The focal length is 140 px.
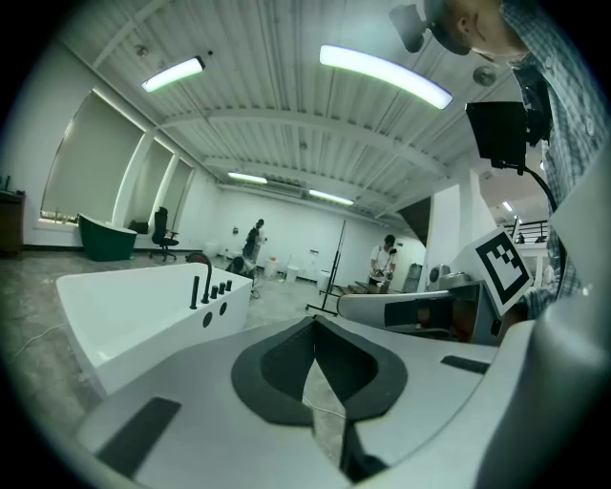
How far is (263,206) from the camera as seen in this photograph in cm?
493.4

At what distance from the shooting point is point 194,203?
384.4cm

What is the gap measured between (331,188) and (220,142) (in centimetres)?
308.4

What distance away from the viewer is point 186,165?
10.432ft

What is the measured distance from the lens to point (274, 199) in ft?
16.26

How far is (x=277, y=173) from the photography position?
346.4 centimetres

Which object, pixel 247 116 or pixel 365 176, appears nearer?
pixel 247 116

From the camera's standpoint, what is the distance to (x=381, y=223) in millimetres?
4645

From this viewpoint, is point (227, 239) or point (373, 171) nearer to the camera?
point (373, 171)

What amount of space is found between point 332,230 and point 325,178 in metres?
1.99

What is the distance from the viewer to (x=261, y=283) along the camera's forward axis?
3423mm

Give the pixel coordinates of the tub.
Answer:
(133,307)

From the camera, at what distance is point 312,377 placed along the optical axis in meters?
1.07

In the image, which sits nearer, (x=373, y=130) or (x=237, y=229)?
(x=373, y=130)

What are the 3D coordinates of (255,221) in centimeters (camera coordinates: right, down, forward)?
(-191.4, -77.8, 490.7)

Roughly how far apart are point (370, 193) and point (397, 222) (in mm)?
1929

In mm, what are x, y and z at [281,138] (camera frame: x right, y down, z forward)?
(-542, -2018, 2390)

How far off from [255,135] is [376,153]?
7.688 ft
